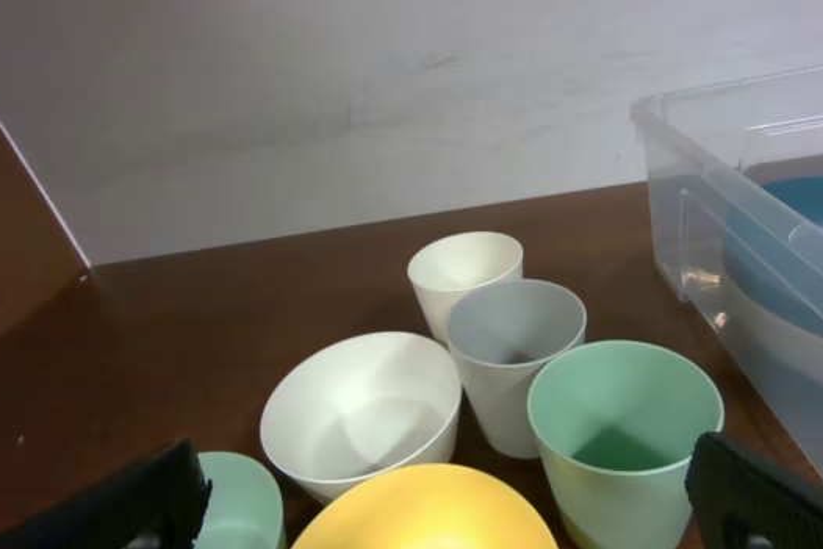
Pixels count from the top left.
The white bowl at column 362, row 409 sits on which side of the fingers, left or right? left
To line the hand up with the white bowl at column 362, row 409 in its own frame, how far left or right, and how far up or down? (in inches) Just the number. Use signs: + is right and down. (-2.5, 6.4)
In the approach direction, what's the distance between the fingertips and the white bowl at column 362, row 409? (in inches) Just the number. 8.2
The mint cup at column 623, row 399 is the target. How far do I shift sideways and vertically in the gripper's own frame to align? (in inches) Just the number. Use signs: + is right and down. (3.4, 3.6)
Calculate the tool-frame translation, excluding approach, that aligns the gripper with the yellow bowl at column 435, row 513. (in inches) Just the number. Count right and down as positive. (-0.3, 5.3)
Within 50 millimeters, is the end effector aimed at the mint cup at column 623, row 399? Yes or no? no
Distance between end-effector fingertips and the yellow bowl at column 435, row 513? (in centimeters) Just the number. 16.9
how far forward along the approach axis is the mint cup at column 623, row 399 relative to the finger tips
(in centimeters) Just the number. 13.2
